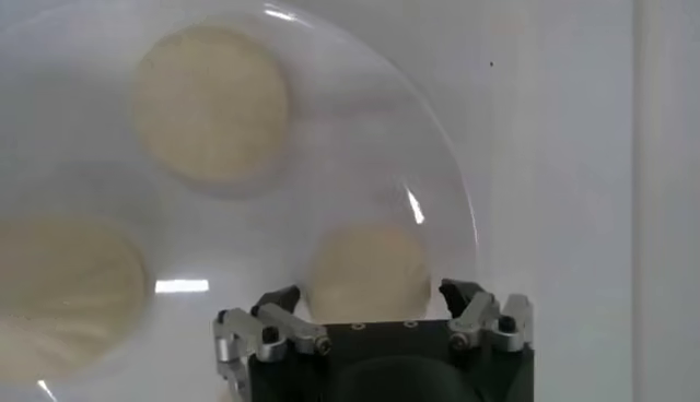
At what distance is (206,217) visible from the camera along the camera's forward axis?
20.7 cm

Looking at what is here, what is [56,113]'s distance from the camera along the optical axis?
0.578ft

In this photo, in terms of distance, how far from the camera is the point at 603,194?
0.304 m

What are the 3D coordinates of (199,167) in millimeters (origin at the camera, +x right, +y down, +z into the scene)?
(-86, -23, 201)

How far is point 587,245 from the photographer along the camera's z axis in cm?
29.9

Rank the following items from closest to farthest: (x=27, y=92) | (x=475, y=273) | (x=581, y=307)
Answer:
(x=27, y=92)
(x=475, y=273)
(x=581, y=307)

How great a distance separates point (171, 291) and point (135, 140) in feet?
0.279

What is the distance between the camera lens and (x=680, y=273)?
0.310 metres

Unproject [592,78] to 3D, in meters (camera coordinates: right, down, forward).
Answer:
(0.202, -0.110, 0.302)

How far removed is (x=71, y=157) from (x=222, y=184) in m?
0.074

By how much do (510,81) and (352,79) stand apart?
133 millimetres

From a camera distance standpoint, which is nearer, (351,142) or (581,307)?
(351,142)

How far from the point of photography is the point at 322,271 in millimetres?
244

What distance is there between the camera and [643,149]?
31.7 centimetres

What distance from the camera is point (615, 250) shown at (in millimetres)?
308

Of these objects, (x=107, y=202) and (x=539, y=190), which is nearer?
(x=107, y=202)

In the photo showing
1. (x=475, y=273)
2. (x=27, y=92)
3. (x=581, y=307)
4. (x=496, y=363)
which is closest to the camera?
(x=496, y=363)

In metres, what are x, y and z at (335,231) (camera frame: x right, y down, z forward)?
(-0.011, 0.015, 0.230)

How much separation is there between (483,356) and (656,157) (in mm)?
295

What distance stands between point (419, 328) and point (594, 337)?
0.232 meters

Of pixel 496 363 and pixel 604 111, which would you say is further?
pixel 604 111

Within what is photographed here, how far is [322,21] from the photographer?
0.732 feet
